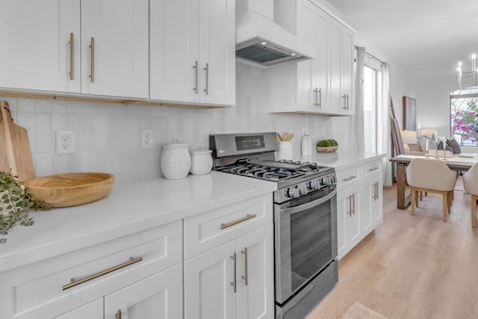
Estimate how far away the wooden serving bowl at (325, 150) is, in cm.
295.5
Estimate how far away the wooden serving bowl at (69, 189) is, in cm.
107.0
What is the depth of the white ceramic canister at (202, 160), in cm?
169.1
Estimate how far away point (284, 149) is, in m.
2.381
